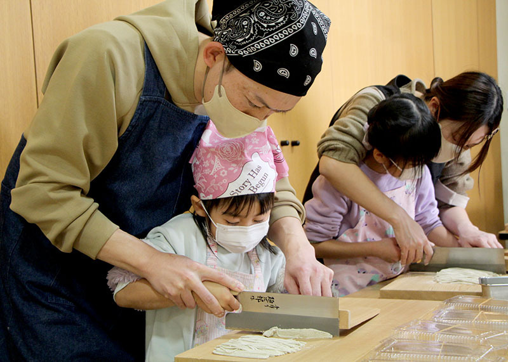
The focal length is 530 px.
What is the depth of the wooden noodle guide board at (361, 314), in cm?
127.1
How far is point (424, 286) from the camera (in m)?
1.67
